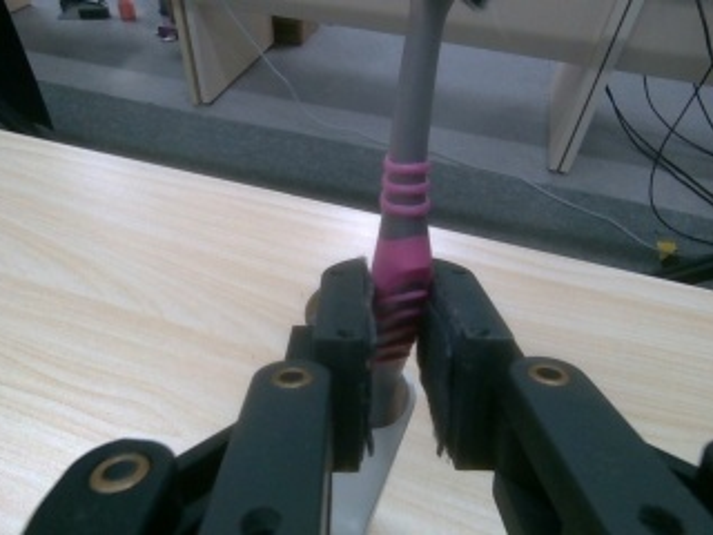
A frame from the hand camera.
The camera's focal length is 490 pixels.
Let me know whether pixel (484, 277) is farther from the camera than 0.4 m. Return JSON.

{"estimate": false}

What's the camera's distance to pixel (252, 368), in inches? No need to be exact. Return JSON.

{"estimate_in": 9}

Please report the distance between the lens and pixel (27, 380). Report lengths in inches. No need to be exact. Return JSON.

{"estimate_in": 9}

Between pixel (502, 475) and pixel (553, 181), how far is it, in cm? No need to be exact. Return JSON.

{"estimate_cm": 156}

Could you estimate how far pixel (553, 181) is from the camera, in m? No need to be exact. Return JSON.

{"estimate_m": 1.49}

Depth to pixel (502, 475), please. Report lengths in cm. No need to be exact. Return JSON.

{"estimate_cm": 7}

